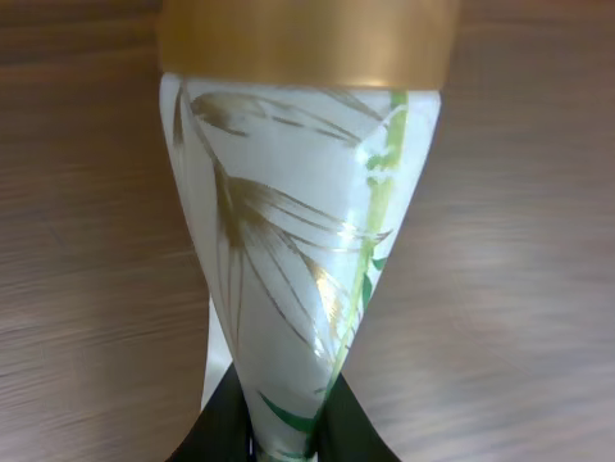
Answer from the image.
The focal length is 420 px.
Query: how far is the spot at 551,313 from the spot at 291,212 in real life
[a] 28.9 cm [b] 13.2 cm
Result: b
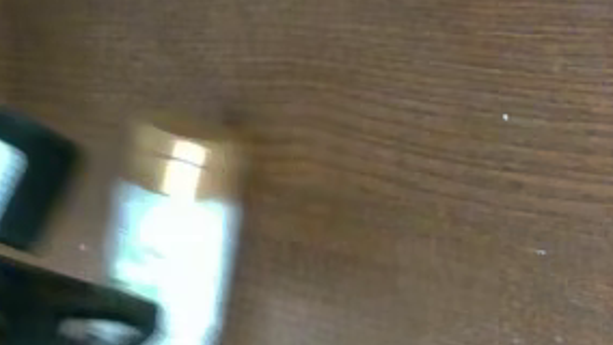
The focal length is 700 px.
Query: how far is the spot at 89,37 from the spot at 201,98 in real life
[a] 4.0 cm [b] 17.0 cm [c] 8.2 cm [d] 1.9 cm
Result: c
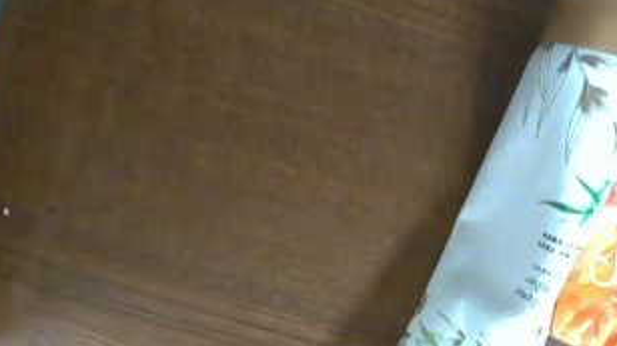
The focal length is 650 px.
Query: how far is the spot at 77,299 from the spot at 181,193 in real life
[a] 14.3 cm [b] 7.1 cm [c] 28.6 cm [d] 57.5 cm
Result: b
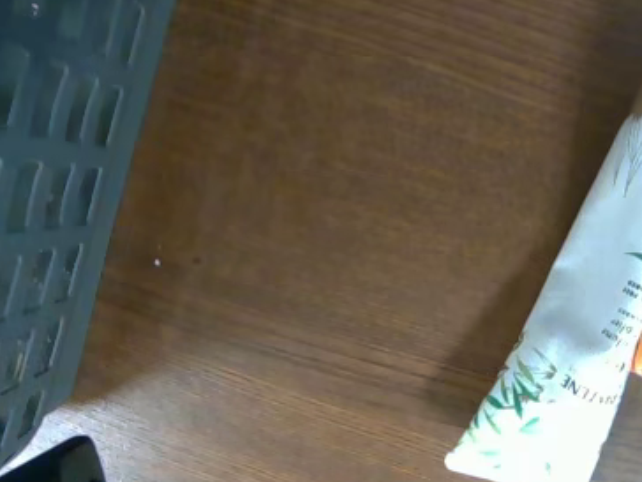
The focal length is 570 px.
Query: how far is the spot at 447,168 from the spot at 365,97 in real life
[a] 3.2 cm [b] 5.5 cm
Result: b
